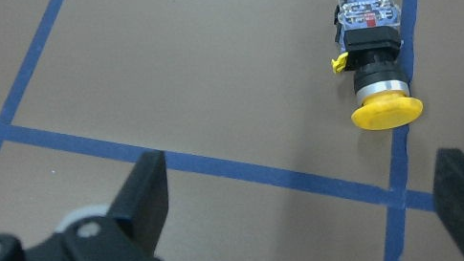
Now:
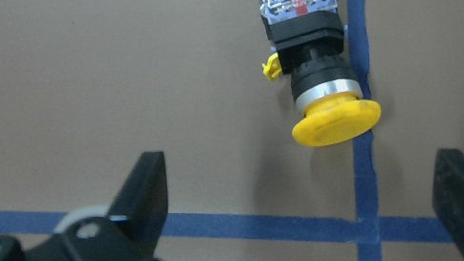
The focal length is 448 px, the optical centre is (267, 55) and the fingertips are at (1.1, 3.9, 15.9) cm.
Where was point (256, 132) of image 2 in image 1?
[317, 111]
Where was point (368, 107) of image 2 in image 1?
[416, 104]
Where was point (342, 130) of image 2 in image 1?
[391, 119]
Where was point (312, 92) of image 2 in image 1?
[372, 87]
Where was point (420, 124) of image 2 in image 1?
[446, 124]
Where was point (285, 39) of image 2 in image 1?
[355, 43]
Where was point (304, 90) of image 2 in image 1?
[366, 84]
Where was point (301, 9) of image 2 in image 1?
[371, 22]
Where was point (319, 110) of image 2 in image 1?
[375, 101]
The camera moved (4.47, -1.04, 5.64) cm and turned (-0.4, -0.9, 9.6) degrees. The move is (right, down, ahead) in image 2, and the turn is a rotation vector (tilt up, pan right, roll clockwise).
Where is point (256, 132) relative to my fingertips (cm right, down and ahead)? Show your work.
Match in image 1: (317, 111)
Lens distortion: small
Without the rotation = (317, 111) rotated by (0.4, 0.9, -9.6) degrees = (332, 98)
Disparity in x = 332 - 256 = 76 px
Pixels from centre = 332 - 267 = 65 px
Depth = (focal length * move right - pixels from centre * move ahead) / disparity = (448 * 4.47 - 65 * 5.64) / 76 = (2002.56 - 366.6) / 76 = 1635.96 / 76 = 21.5 cm
Right of the camera = (x - centre x) * depth / focal length = (256 - 267) * 21.5 / 448 = -0.5 cm
Down from the camera = (y - centre y) * depth / focal length = (132 - 55) * 21.5 / 448 = 3.7 cm
Offset = (right, down, depth) - fingertips = (-0.5, 3.7, 21.5) - (1.1, 3.9, 15.9) = (-1.6, -0.2, 5.6) cm
Is that point where the fingertips would close? no
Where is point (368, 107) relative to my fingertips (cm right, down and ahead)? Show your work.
Match in image 1: (416, 104)
Lens distortion: small
Without the rotation = (416, 104) rotated by (0.4, 0.9, -9.6) degrees = (430, 75)
Disparity in x = 430 - 368 = 62 px
Pixels from centre = 430 - 267 = 163 px
Depth = (focal length * move right - pixels from centre * move ahead) / disparity = (448 * 4.47 - 163 * 5.64) / 62 = (2002.56 - 919.32) / 62 = 1083.24 / 62 = 17.5 cm
Right of the camera = (x - centre x) * depth / focal length = (368 - 267) * 17.5 / 448 = 3.9 cm
Down from the camera = (y - centre y) * depth / focal length = (107 - 55) * 17.5 / 448 = 2.0 cm
Offset = (right, down, depth) - fingertips = (3.9, 2.0, 17.5) - (1.1, 3.9, 15.9) = (2.8, -1.9, 1.6) cm
Is that point where the fingertips would close? no
